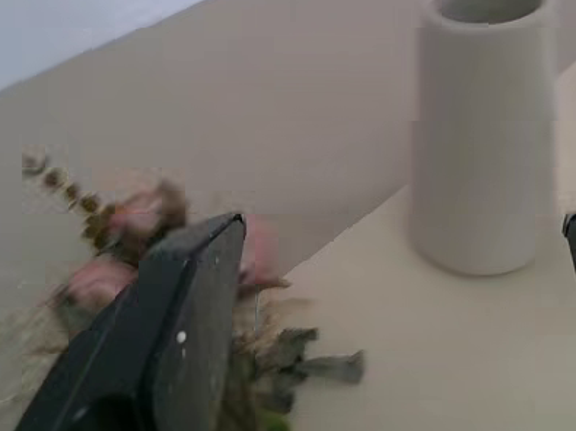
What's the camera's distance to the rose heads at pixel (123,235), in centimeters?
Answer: I'd estimate 28.3 centimeters.
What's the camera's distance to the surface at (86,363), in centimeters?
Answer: I'd estimate 6.7 centimeters.
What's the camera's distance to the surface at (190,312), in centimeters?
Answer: I'd estimate 7.4 centimeters.
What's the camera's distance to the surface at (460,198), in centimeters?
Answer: I'd estimate 27.6 centimeters.
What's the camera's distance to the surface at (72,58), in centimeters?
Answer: I'd estimate 65.6 centimeters.
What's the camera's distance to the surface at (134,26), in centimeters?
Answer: I'd estimate 65.3 centimeters.
